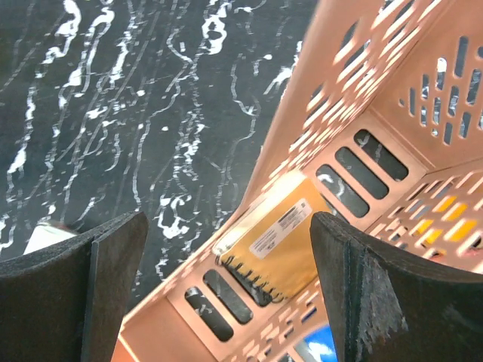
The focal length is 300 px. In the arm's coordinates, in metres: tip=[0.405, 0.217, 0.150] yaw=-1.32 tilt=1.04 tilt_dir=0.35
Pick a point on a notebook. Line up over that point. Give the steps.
Notebook: pixel (267, 246)
Where the gripper would land: (240, 219)
Error right in the image ≈ 0.016 m
Error up in the image ≈ -0.019 m
Image right, in the arm's axes = (cos(yaw), sin(yaw)) = (cos(-1.32), sin(-1.32)) = (0.248, -0.969)
Image up, in the arm's axes = (-sin(yaw), cos(yaw)) = (0.969, 0.248)
Move = error right × image right + error up × image up = 0.016 × (0.248, -0.969) + (-0.019) × (0.969, 0.248) = (-0.014, -0.020) m
New position = tip + move = (0.405, 0.217) + (-0.014, -0.020) = (0.391, 0.197) m
Length of the move = √((-0.014)² + (-0.020)²) = 0.024 m
Already lined up (within 0.02 m)? 0.024 ≥ 0.02, so no
